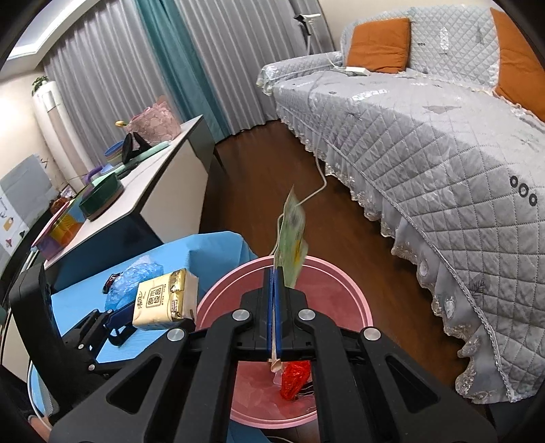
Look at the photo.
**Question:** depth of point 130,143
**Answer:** 61.4 cm from the camera.

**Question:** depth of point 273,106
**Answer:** 189.3 cm from the camera.

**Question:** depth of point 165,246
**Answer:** 37.5 cm from the camera.

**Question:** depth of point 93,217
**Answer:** 38.5 cm from the camera.

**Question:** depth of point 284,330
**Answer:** 7.4 cm from the camera.

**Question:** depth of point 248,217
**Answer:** 90.1 cm from the camera.

